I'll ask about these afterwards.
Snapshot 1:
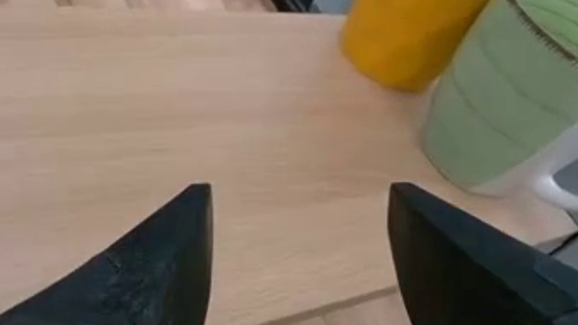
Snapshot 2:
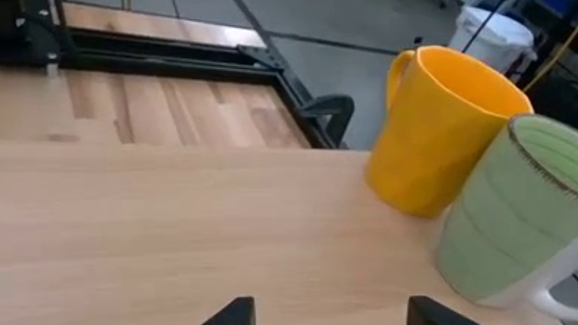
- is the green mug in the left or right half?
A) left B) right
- B)
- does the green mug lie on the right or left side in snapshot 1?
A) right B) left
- A)
